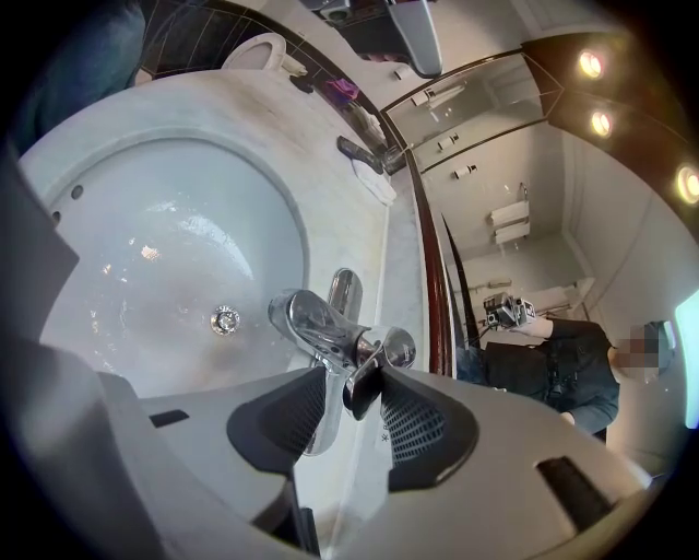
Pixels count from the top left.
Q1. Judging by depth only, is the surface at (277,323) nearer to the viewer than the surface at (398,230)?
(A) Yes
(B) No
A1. A

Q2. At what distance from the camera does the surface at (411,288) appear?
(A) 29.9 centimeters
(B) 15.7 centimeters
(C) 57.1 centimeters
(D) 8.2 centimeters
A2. A

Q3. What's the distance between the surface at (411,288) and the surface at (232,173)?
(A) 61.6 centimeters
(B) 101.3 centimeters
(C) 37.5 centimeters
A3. C

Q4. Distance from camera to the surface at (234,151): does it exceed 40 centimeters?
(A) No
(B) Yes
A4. A

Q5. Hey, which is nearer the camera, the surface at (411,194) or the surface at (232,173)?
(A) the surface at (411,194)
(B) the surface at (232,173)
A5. B

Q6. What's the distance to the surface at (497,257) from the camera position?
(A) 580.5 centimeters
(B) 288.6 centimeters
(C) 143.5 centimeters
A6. C

